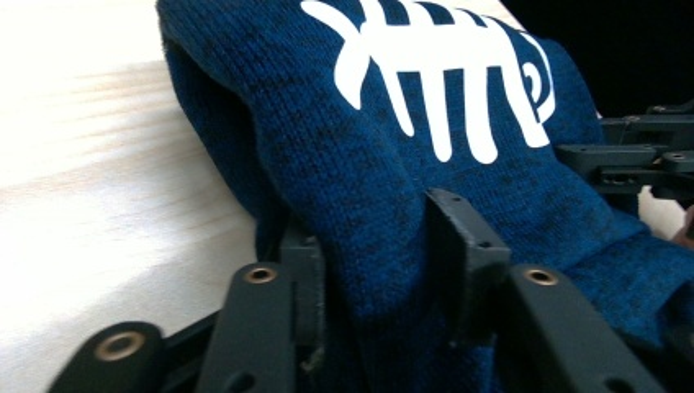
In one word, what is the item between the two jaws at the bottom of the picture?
Fabric
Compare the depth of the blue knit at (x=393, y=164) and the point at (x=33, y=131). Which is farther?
the point at (x=33, y=131)
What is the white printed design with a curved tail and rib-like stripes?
A fish skeleton
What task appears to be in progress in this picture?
Grippers appear to be handling a piece of blue knitted fabric, possibly to fold or arrange it.
